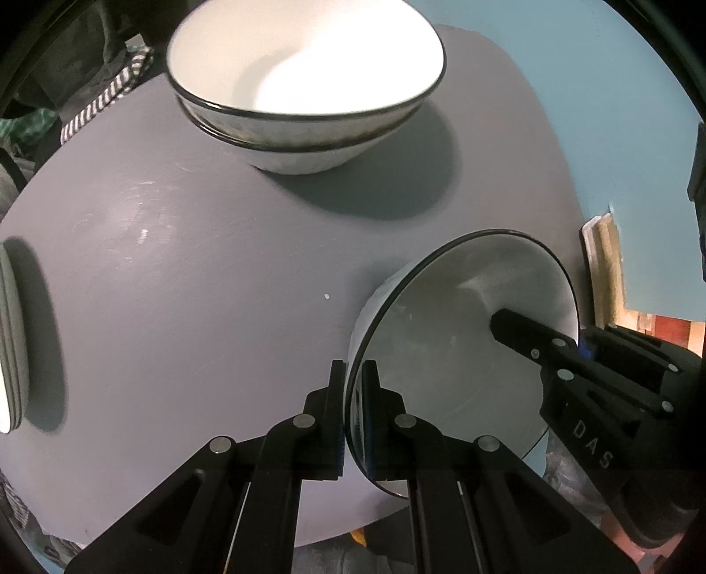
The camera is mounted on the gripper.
Q1. Can you tell how far the bowl at <445, 353> is from the camera? Give it in centimetres. Roughly is fine. Say it as you would aloud.
A1. Thirteen centimetres.

Q2. The grey counter at <198, 287> is how far from the spot at <411, 225>? Give it in centimetres. Roughly is fine. Say it as you would aloud.
A2. Twelve centimetres.

Q3. What's the straight distance from the spot at <223, 290> over to the bowl at <445, 353>? Give it in centimetres. Roughly is fine. Say it as you would aloud.
A3. Twelve centimetres.

Q4. Pick the nearer of the spot at <411, 225> and the grey counter at <198, 287>.
A4. The grey counter at <198, 287>.

Q5. What depth does the camera see the spot at <363, 224> at? Give it in centimetres. Roughly is fine. Say it as you would aloud.
A5. Fourteen centimetres.

